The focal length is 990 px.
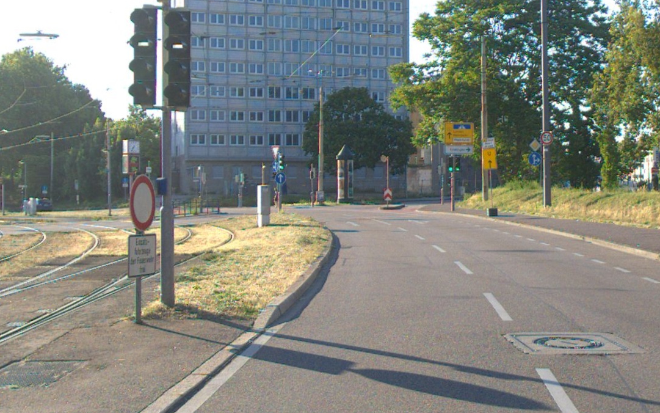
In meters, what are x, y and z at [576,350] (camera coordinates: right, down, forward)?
(2.38, 1.34, 9.41)

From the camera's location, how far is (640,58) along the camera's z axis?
48.1 meters

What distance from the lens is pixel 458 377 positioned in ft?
26.5

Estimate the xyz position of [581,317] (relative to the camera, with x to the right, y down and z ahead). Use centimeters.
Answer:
(300, 127, 1156)

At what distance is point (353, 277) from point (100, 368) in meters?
9.01

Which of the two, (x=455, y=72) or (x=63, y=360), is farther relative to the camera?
(x=455, y=72)

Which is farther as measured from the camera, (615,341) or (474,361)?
(615,341)

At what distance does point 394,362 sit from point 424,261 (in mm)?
11922

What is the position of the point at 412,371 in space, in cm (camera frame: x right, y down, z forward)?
(70, 133, 835)

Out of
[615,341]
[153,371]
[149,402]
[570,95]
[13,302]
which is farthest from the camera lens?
[570,95]

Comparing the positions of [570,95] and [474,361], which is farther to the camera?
[570,95]

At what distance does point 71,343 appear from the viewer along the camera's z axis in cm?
1011

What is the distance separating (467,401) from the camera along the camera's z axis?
23.5 ft

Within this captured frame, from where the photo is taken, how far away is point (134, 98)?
1142cm

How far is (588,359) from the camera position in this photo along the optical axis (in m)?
8.85

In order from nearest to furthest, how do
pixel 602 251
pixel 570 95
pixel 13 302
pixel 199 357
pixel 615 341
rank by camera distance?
pixel 199 357, pixel 615 341, pixel 13 302, pixel 602 251, pixel 570 95

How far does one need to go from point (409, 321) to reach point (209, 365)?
3400 mm

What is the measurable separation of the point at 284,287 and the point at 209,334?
3.94 meters

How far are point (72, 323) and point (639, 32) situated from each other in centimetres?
3908

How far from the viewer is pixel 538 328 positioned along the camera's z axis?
10795 millimetres

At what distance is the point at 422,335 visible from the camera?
10341mm

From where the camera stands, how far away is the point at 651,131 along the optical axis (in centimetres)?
5003

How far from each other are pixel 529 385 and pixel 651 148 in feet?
157
